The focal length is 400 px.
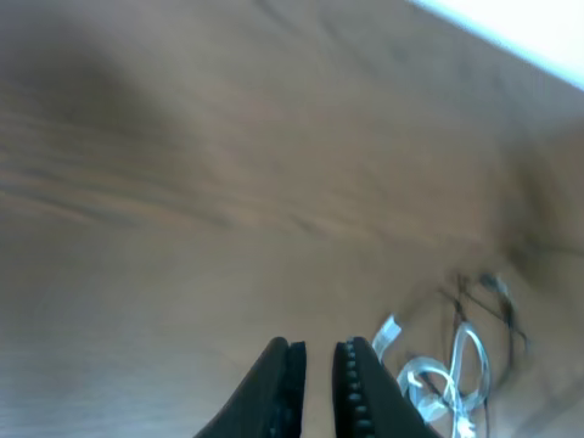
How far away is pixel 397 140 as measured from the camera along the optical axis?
470 mm

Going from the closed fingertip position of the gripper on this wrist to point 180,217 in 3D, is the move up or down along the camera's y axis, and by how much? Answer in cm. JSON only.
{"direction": "up", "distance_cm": 3.5}

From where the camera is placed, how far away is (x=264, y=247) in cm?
35.2

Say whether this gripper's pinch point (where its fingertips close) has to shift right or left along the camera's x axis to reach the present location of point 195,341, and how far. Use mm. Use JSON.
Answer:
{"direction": "left", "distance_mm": 79}

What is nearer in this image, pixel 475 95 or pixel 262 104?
pixel 262 104

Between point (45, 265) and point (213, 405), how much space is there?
154 mm

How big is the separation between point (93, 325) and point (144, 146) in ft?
0.45

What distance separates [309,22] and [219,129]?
185 mm

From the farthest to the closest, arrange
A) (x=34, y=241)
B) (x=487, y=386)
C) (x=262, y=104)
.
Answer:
(x=487, y=386) → (x=262, y=104) → (x=34, y=241)

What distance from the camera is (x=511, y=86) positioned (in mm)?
645

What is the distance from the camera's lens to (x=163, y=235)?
1.025 ft

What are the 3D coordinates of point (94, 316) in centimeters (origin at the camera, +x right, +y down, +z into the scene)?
(-13.4, 6.7, 27.8)

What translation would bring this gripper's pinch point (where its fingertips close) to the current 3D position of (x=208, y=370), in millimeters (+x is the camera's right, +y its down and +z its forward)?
(-69, 82, 210)

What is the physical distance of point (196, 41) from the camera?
366 millimetres

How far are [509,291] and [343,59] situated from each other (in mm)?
372

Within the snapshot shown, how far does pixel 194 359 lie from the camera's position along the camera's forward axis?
0.30 metres

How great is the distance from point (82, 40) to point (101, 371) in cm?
24.8

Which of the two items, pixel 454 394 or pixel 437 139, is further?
pixel 437 139

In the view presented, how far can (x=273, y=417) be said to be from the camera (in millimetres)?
70

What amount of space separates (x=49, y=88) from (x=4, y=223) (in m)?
0.10

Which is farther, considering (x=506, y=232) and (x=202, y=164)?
(x=506, y=232)

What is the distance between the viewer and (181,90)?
1.142ft

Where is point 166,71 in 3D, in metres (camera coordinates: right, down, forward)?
(-0.107, -0.126, 0.345)

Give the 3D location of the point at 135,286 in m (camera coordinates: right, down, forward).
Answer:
(-0.113, 0.049, 0.295)

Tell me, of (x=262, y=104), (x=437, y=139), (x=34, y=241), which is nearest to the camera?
(x=34, y=241)

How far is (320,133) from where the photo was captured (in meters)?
0.41

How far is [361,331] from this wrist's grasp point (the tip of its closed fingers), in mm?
304
